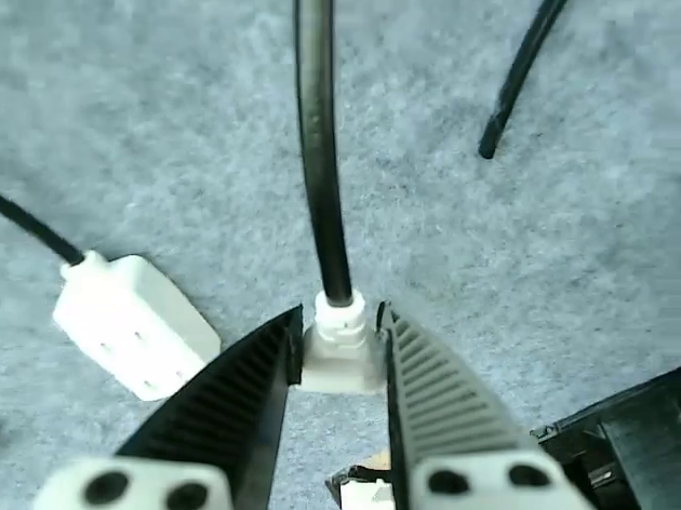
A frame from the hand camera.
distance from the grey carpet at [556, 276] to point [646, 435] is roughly 4 inches
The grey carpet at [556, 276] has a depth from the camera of 7 inches.
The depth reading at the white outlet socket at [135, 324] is 6 inches.
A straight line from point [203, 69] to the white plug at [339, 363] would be 3 inches long.
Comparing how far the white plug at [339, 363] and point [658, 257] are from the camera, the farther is point [658, 257].
